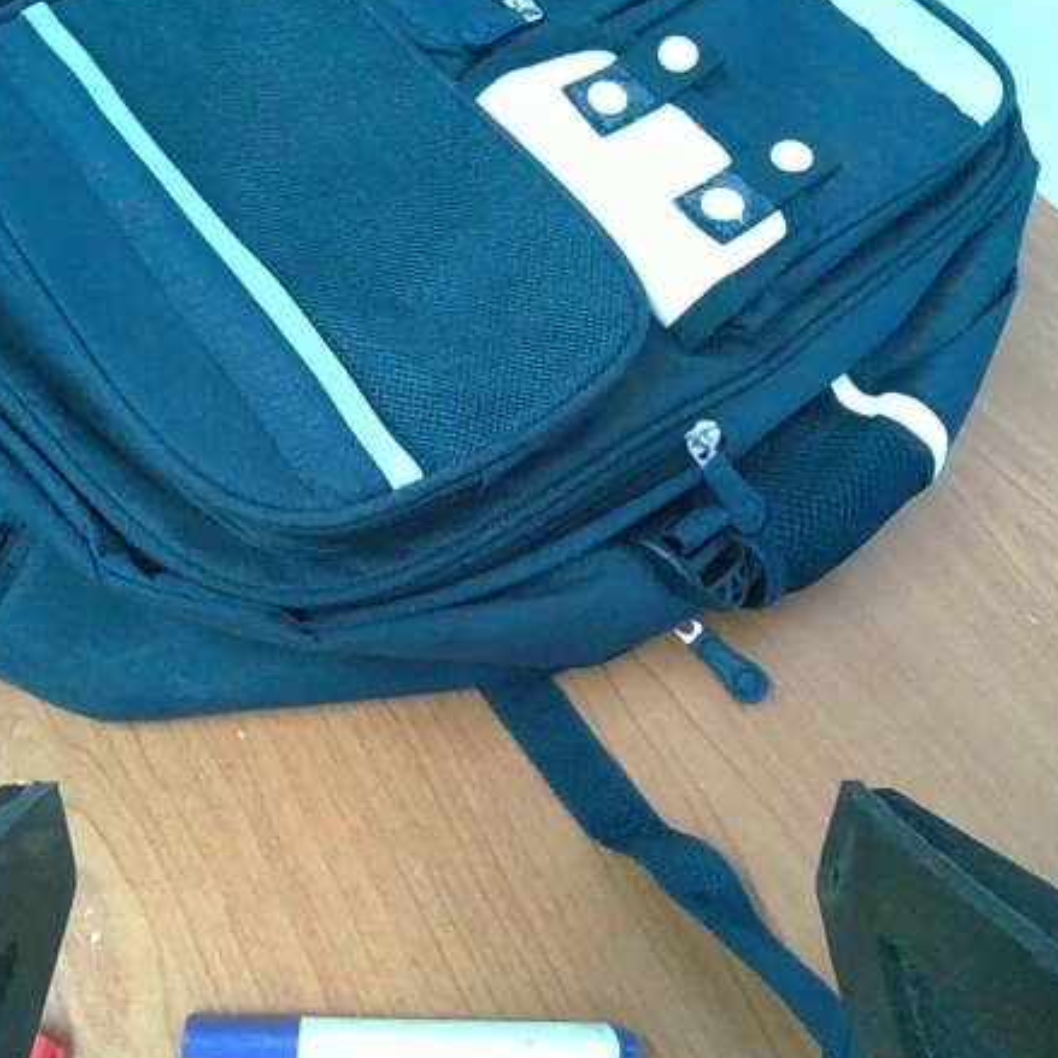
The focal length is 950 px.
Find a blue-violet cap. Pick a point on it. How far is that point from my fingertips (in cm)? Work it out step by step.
Where the fingertips would meet: pixel (445, 841), depth ≈ 9.5 cm
Blue-violet cap: pixel (239, 1042), depth ≈ 24.2 cm
Ahead = object depth - fingertip depth = 24.2 - 9.5 = 14.7 cm
Right of the fingertips ≈ -5.2 cm
Down from the fingertips ≈ 10.5 cm
Distance = sqrt(ahead^2 + right^2 + down^2) = sqrt(14.7^2 + (-5.2)^2 + 10.5^2) = 18.8 cm
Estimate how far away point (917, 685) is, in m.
0.34
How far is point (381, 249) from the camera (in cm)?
29.2
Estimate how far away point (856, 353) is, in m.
0.33
